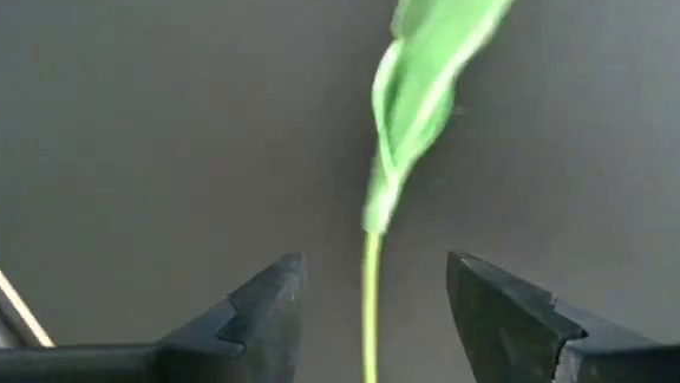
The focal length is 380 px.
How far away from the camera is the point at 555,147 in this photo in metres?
0.111

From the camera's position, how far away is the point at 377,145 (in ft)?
0.416

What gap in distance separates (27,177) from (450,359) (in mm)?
198

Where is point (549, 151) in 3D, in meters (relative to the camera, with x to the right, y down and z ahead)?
(0.062, -0.012, 0.112)

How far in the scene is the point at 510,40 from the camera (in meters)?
0.109

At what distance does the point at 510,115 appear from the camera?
11.3 cm

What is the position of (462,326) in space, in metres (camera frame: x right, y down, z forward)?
(0.030, 0.033, 0.093)

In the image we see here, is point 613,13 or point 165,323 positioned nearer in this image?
point 613,13

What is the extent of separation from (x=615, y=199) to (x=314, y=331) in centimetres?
11.3

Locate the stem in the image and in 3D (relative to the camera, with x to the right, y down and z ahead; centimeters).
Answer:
(371,306), at (1.2, 4.2, 14.0)

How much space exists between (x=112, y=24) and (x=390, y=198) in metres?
0.122

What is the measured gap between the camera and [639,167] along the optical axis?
106mm

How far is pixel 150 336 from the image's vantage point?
0.177 metres

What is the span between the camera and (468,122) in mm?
117

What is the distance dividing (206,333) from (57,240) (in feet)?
0.531

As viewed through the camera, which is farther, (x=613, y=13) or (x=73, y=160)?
(x=73, y=160)

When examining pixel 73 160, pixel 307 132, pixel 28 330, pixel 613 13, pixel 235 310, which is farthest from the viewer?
pixel 28 330

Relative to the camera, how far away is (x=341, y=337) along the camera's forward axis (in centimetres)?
14.8
